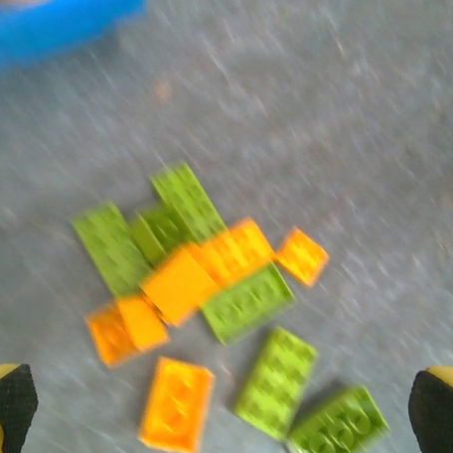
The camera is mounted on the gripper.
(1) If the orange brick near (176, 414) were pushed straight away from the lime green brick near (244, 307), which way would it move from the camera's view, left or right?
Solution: left
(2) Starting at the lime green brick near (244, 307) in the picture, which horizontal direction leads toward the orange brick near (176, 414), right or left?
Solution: left
